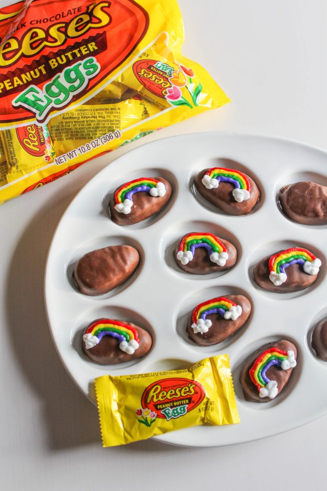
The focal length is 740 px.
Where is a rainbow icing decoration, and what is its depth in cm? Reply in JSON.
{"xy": [114, 331], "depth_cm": 52.9}
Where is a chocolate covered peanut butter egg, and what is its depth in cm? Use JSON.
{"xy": [115, 342], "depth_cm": 52.9}
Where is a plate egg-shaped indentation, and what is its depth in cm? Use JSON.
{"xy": [115, 315], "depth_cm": 54.6}
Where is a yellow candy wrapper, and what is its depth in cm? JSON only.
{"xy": [165, 402], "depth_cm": 51.7}
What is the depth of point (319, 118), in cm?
61.2
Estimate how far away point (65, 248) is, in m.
0.551
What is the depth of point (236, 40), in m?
0.628
